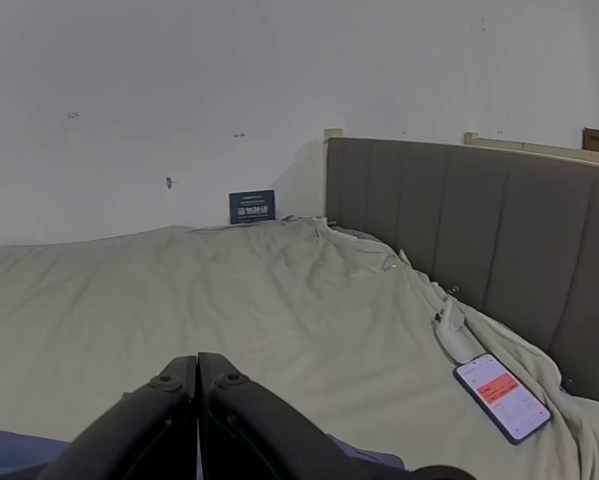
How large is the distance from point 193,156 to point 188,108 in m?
0.178

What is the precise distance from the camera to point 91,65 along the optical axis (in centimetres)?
93.2

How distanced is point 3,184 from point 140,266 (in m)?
0.736

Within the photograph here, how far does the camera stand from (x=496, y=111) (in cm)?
164.1

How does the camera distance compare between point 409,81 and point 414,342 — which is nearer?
point 414,342

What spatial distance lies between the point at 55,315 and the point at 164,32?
101.5cm

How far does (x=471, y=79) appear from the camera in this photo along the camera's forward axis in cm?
152.7

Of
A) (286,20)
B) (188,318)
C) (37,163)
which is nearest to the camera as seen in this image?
(188,318)

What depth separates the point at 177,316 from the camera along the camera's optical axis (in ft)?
1.990

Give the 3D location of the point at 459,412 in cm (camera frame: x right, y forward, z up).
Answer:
(23.0, 40.7, -23.0)

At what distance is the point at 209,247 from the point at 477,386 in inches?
30.99

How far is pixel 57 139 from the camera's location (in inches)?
37.79

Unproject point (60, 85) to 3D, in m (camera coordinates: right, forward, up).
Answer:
(-0.826, 0.907, 0.556)

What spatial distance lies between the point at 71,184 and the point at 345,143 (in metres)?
0.985

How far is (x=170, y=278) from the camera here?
770 millimetres

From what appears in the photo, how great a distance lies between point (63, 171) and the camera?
100.1 centimetres

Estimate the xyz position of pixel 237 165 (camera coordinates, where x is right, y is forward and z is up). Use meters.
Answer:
(-0.227, 1.231, 0.277)

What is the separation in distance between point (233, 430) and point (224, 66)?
1.258 m

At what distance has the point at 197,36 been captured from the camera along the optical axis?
3.417 ft

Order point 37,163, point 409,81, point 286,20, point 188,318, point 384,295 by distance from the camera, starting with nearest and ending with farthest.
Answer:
point 188,318
point 384,295
point 37,163
point 286,20
point 409,81

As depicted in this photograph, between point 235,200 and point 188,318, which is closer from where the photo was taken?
point 188,318

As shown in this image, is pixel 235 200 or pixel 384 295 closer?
pixel 384 295

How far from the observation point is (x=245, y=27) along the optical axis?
109.3cm
